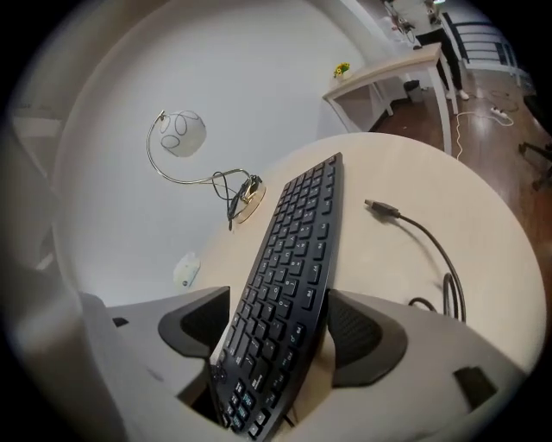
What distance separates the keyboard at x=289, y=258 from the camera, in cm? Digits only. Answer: 14.4
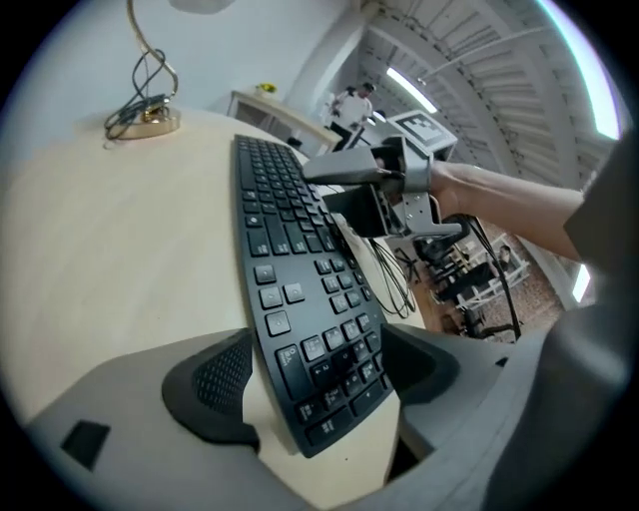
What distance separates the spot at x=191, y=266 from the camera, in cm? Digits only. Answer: 10.5
